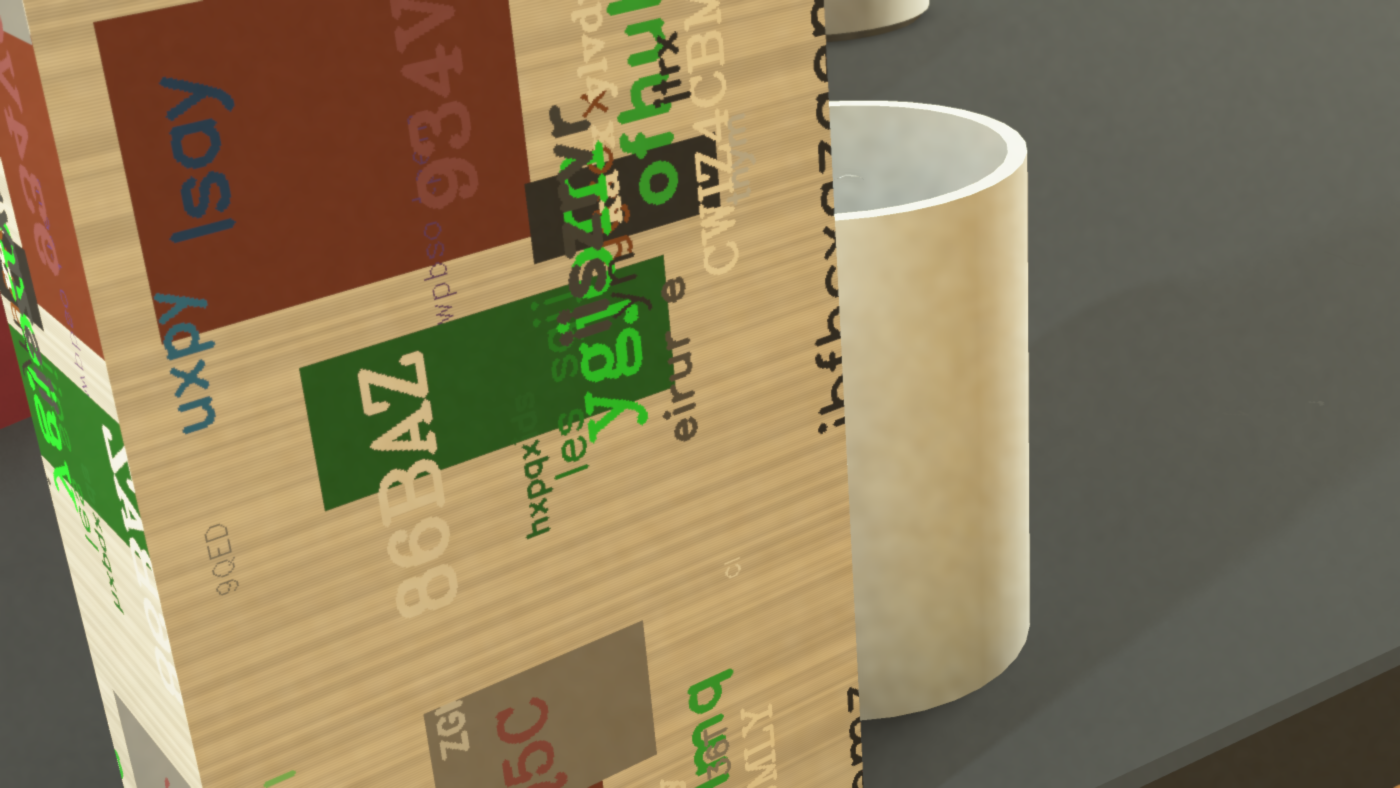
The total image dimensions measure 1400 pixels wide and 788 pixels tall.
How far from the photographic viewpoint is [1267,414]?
0.402 metres

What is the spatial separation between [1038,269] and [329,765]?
1.029 feet

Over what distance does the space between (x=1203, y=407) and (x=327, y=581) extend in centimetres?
25.0

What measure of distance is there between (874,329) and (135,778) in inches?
4.84

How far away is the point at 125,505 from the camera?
0.199 meters

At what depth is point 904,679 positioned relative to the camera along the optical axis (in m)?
0.306

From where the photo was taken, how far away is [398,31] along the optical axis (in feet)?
0.642

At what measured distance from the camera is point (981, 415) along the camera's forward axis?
29.5cm

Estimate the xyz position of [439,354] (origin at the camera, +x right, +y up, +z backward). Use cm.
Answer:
(-3.0, 0.4, -21.1)

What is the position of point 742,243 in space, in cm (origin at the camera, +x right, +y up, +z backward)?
(0.5, 1.9, -23.1)

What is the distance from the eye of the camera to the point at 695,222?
22.6cm

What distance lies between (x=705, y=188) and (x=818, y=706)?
82 mm

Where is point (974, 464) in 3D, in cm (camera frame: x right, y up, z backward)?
(4.4, -1.1, -29.7)

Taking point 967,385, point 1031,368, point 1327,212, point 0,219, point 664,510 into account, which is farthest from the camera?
point 1327,212

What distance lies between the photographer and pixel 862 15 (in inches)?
28.80

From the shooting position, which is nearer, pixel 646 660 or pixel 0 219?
pixel 0 219

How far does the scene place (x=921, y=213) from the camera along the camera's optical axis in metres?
0.275

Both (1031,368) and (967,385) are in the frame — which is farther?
(1031,368)

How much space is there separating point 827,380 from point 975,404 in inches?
2.10

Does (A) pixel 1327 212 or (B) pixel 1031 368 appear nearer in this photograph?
(B) pixel 1031 368

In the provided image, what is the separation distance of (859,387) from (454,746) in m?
0.090

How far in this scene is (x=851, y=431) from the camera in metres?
0.287

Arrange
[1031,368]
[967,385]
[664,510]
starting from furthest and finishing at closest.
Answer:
[1031,368] → [967,385] → [664,510]
